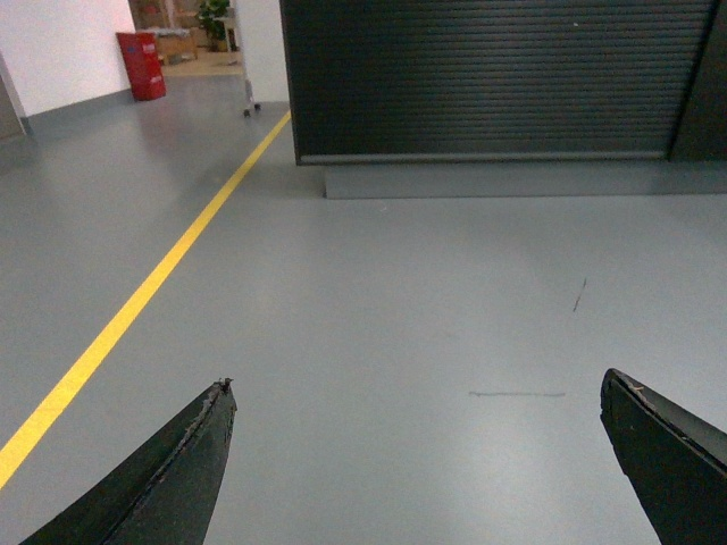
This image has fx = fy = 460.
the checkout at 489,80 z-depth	1.46 metres
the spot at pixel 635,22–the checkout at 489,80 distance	0.46 metres
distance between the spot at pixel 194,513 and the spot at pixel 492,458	0.74 metres
